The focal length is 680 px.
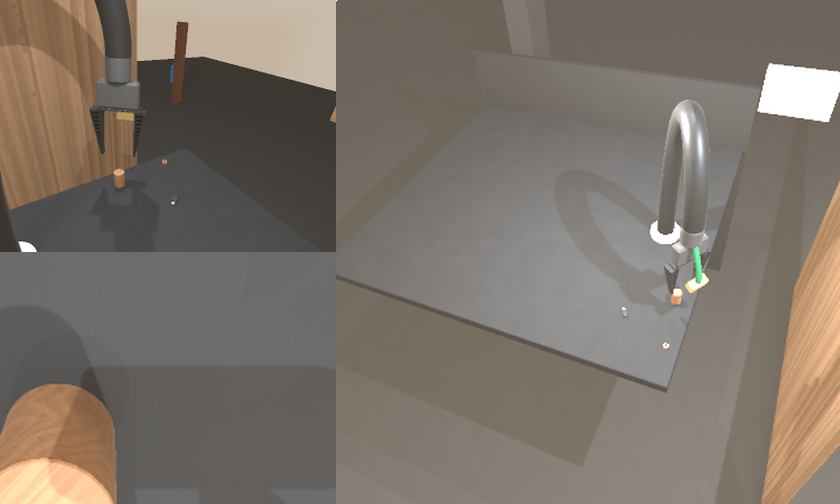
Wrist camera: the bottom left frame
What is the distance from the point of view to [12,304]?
0.476 feet

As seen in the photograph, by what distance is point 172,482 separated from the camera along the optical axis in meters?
0.163

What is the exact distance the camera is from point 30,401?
0.144 meters

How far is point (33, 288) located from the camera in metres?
0.144

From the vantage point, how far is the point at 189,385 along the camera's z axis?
0.155 m

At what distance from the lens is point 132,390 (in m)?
0.154

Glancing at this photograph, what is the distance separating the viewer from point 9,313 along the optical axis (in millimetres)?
146

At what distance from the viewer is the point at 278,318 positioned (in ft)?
0.497
